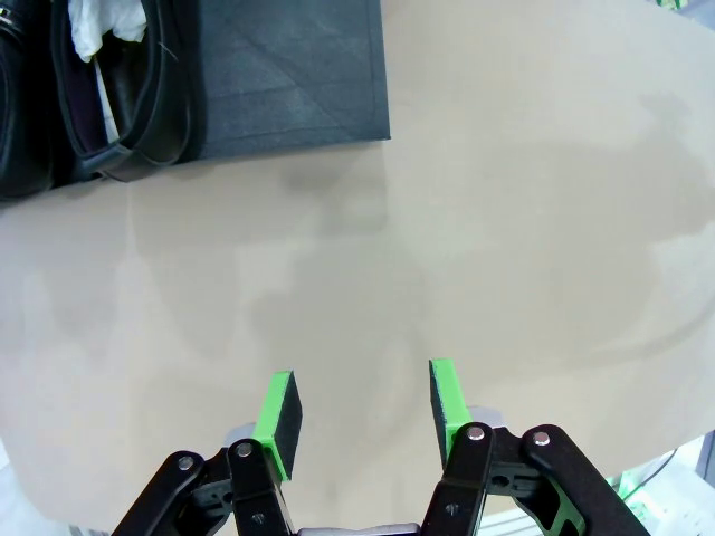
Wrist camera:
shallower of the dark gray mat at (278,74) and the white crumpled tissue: The white crumpled tissue
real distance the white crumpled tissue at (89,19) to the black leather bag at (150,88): 6.8 centimetres
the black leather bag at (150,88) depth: 17.4 centimetres
